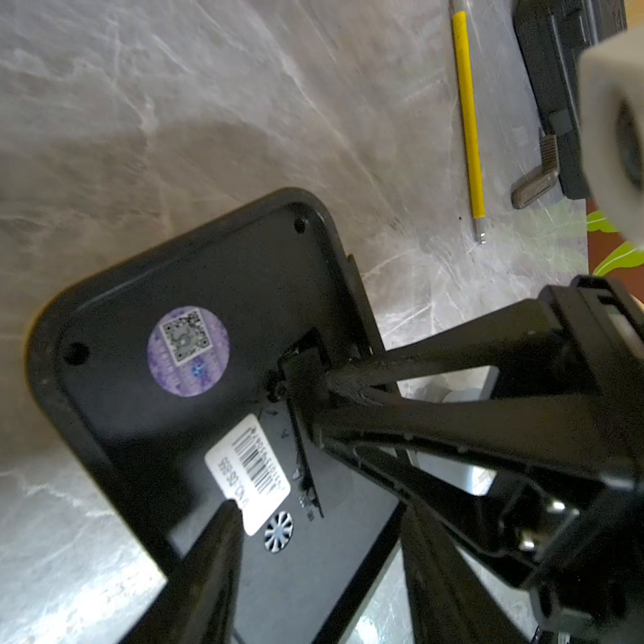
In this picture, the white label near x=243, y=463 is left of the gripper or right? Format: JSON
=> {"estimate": "left"}
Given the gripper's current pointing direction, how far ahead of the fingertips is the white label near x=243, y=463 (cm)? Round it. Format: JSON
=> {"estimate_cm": 2}
